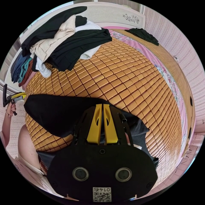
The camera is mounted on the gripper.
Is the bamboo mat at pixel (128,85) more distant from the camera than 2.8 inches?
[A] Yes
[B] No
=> A
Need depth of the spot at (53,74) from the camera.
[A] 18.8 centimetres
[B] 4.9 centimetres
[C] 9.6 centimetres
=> A
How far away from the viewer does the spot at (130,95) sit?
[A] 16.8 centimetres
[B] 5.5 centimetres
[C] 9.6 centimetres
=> A
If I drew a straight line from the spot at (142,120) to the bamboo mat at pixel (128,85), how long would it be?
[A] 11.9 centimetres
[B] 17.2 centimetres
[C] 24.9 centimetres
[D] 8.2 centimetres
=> A
